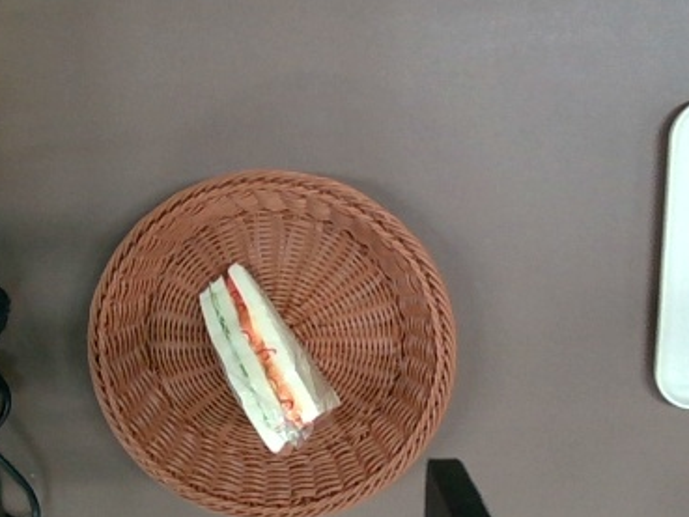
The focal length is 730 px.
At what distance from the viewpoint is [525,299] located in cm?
62.8

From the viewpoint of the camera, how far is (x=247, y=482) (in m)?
0.63

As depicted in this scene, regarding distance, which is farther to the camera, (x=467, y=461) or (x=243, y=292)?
(x=467, y=461)

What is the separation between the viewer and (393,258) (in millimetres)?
580

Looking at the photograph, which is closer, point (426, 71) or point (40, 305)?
point (426, 71)

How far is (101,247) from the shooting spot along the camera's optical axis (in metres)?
0.61

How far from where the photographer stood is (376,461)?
61.4 cm

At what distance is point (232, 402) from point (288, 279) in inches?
4.83

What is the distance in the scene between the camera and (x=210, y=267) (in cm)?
60.3

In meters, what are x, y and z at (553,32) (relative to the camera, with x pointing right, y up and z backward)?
(0.167, 0.181, -0.581)

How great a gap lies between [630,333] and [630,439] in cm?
9.8

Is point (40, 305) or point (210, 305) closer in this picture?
point (210, 305)

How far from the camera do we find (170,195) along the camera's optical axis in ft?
1.99

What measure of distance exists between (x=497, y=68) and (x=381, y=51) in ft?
0.31

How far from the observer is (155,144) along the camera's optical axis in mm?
596

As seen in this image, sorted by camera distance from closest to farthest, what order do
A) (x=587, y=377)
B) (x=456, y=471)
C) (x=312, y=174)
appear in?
1. (x=456, y=471)
2. (x=312, y=174)
3. (x=587, y=377)

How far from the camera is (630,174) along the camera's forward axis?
606 mm

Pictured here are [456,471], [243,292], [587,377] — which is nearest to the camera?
[456,471]

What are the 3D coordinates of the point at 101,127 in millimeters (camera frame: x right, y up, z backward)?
(-204, 109, -593)

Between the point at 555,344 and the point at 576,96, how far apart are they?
0.691 feet

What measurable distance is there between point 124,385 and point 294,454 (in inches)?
6.45

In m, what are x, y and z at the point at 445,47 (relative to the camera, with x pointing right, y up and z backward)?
(0.081, 0.170, -0.582)

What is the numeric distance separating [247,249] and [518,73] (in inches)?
10.35
